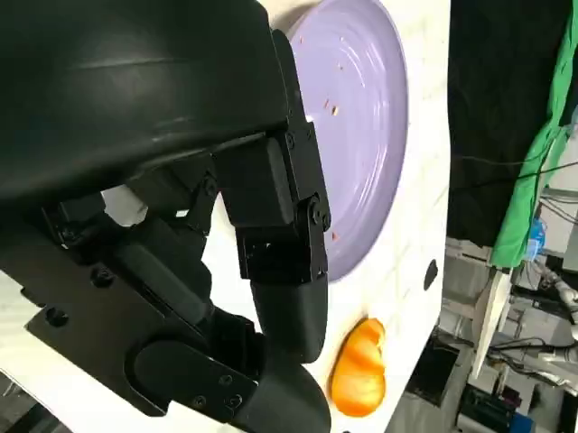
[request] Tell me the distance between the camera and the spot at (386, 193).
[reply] About 34.5 cm
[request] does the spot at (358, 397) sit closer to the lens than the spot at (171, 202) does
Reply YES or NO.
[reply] NO
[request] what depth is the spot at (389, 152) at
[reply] About 34.3 cm
